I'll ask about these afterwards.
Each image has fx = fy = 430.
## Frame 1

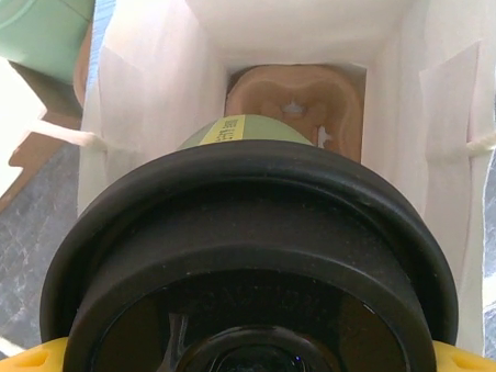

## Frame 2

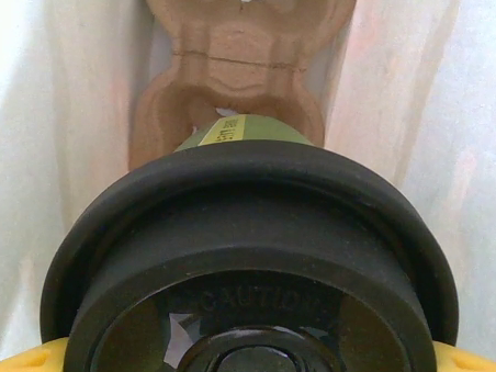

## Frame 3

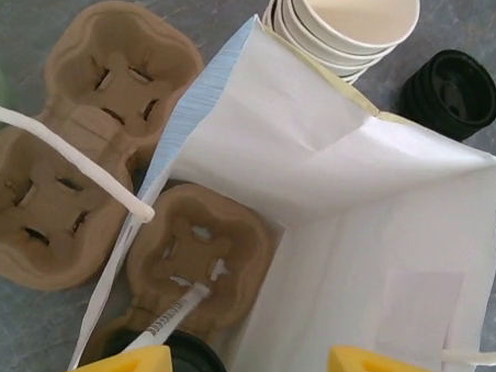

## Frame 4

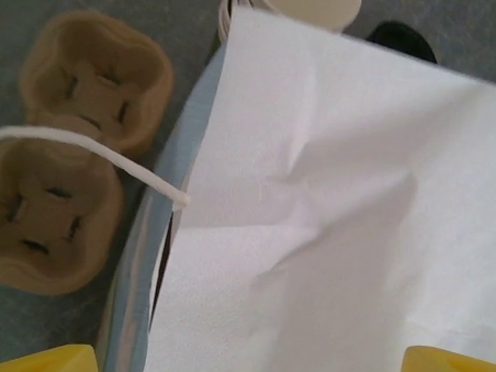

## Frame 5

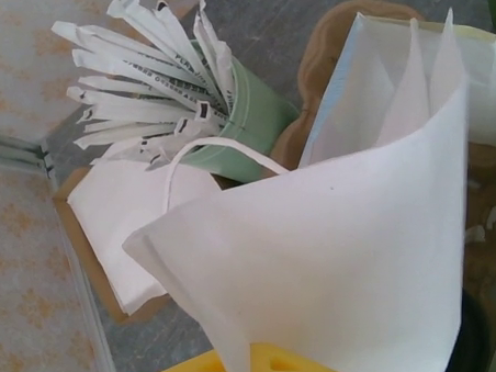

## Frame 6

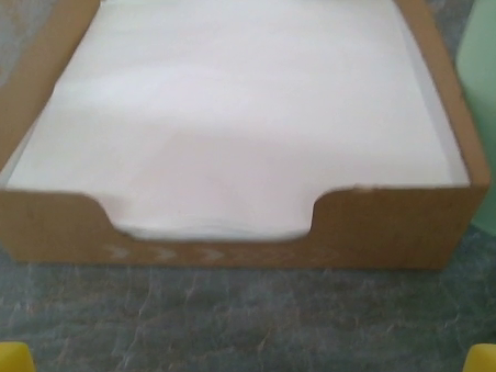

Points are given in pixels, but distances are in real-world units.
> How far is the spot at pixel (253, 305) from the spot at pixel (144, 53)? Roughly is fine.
163 mm
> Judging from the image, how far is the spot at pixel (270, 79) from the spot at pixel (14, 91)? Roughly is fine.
131 mm
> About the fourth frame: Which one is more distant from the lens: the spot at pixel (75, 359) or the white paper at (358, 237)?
the white paper at (358, 237)
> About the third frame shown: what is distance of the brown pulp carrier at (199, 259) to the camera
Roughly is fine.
380 mm
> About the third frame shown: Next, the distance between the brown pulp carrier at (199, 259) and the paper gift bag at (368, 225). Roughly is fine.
190 mm
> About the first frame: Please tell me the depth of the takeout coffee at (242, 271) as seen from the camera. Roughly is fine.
68 mm
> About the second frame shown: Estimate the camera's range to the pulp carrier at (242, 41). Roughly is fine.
230 mm
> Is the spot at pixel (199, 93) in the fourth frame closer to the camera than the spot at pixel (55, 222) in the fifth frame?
yes
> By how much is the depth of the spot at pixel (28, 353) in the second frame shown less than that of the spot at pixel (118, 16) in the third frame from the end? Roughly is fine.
360 mm
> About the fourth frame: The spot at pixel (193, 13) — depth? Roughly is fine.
473 mm
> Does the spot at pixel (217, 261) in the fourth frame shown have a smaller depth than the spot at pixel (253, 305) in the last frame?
yes
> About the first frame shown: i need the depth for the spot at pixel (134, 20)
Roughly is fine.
158 mm
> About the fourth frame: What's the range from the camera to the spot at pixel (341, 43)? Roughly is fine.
171 mm
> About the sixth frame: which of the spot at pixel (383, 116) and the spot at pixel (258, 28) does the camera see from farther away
the spot at pixel (258, 28)
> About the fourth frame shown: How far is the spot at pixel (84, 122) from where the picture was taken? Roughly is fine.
325 mm
